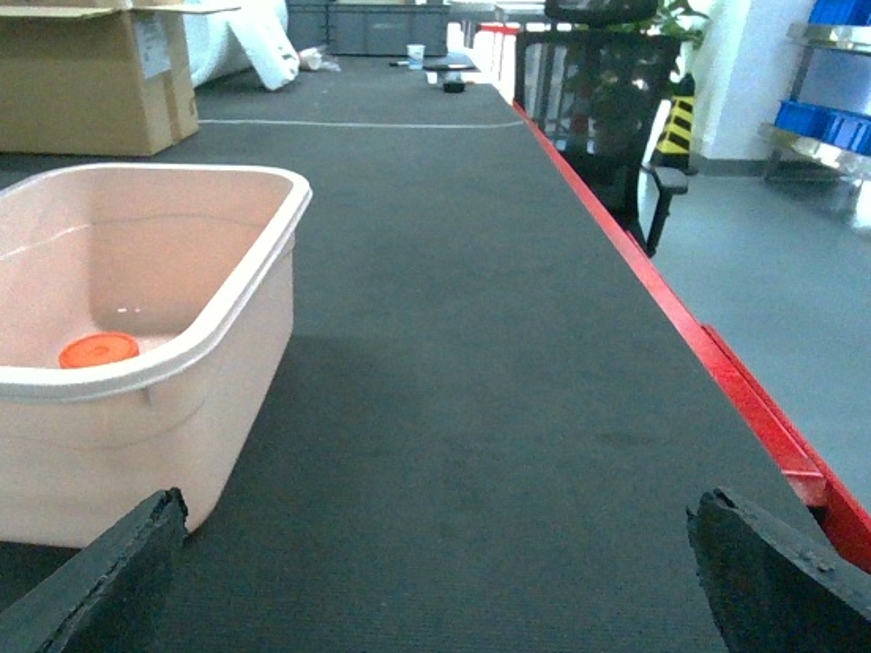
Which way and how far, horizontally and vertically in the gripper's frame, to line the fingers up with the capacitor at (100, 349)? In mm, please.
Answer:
Left: 189 mm, then down: 121 mm
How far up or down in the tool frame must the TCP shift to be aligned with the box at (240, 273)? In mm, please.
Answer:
Down: 59 mm
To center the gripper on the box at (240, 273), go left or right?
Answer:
Left
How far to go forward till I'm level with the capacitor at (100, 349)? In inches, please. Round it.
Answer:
~11 in
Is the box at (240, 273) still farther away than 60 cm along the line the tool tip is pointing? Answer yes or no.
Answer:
No
